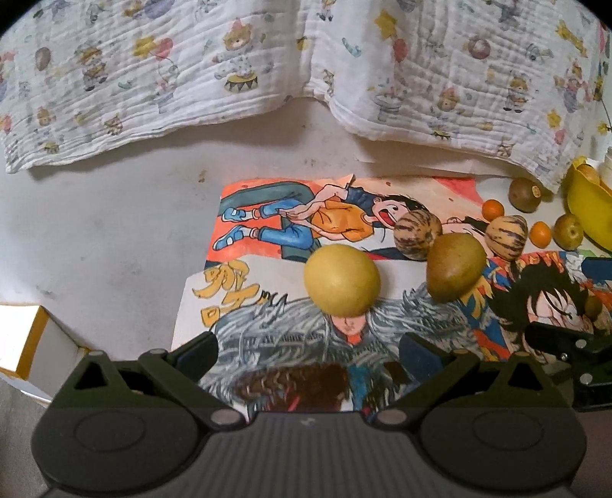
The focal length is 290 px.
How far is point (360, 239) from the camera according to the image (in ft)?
0.995

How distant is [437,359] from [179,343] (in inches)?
7.08

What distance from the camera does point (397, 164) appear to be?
0.355 meters

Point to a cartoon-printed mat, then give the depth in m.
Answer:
(267,229), 0.303 m

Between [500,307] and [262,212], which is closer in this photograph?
[500,307]

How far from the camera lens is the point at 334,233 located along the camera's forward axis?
1.019 ft

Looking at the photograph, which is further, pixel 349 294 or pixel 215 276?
pixel 215 276

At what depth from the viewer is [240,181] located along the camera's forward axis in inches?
14.55

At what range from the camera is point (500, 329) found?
21.6 cm

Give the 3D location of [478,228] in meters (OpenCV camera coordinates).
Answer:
(0.223, -0.049, 0.323)

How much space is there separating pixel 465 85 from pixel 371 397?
1.175 feet

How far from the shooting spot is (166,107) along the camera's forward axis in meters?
0.267

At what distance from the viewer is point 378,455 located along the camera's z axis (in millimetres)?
43

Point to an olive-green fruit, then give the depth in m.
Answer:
(454, 266), 0.219 m

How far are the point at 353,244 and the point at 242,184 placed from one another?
0.577 ft

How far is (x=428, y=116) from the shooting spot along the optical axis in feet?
0.915

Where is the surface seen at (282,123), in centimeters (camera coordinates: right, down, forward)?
(-3.2, -17.6, 32.0)

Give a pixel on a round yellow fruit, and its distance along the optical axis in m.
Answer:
(341, 281), 0.207 m

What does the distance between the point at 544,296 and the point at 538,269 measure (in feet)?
0.140

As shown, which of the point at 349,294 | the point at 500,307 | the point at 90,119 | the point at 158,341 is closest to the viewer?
the point at 349,294
